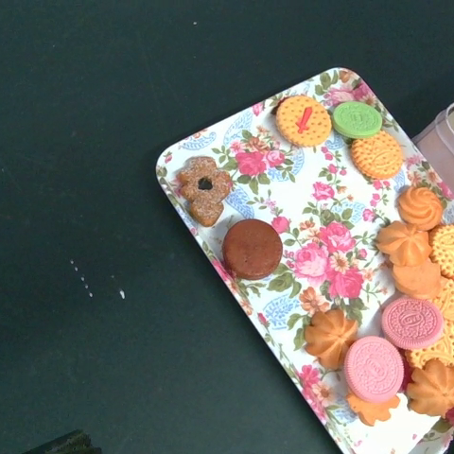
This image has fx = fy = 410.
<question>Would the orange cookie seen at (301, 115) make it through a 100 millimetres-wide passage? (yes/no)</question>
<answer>yes</answer>
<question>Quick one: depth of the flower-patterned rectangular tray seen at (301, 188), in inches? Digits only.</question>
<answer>13.5</answer>
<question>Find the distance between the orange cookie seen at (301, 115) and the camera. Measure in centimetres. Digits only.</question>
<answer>34.8</answer>
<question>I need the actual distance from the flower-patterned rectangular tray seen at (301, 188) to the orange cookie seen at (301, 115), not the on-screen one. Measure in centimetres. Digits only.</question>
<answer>6.3</answer>
